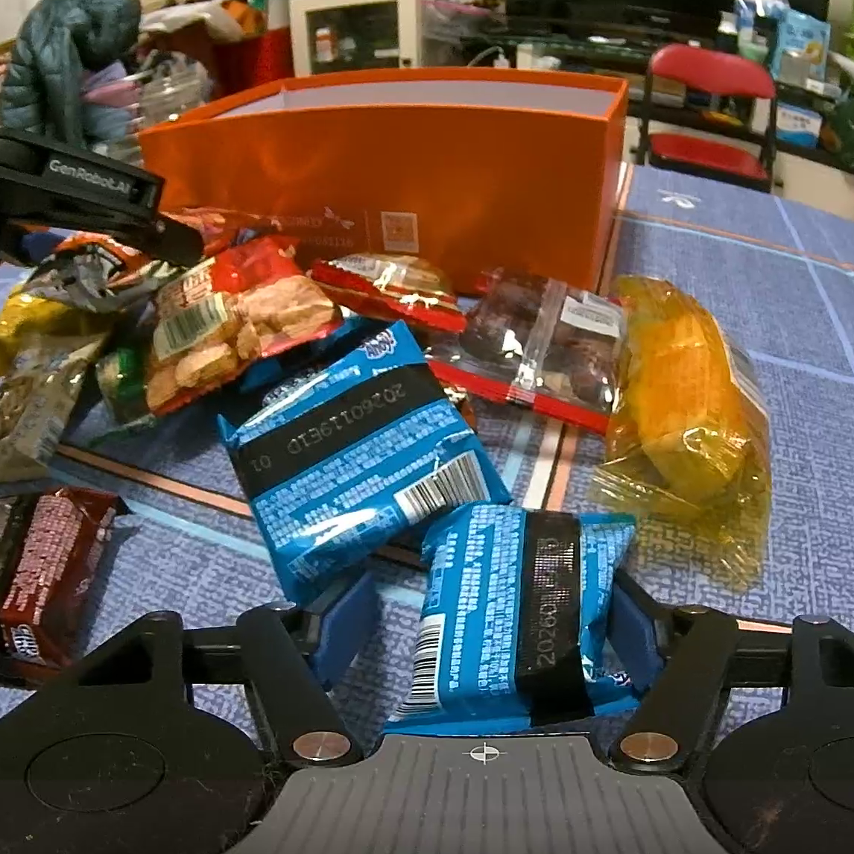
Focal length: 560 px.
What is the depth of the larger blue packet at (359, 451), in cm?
16.7
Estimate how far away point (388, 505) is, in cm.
15.1
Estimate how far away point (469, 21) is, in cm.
131.4
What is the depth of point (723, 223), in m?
0.390
